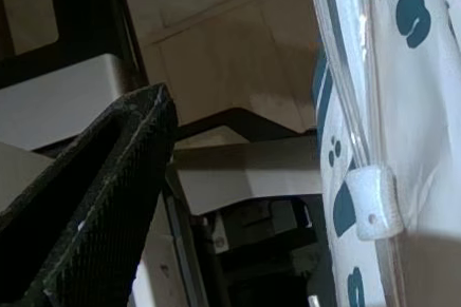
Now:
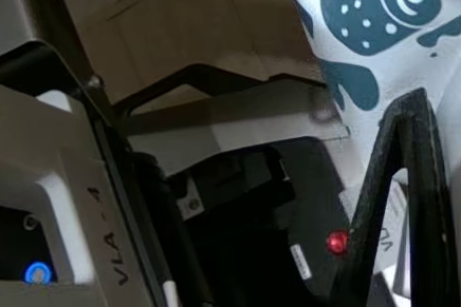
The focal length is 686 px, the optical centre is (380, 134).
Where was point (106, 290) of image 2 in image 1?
out of view
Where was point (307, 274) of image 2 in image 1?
out of view
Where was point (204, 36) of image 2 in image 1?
[243, 72]
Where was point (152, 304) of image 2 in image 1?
out of view
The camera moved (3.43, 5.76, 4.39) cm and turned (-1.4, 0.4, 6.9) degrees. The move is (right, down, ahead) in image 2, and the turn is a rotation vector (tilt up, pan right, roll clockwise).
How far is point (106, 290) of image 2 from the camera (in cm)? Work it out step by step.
Match in image 1: out of view, so can't triangulate
Estimated depth ≈ 35.0 cm
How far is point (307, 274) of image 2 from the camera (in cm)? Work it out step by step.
Match in image 1: out of view, so can't triangulate
Estimated depth ≈ 80.1 cm
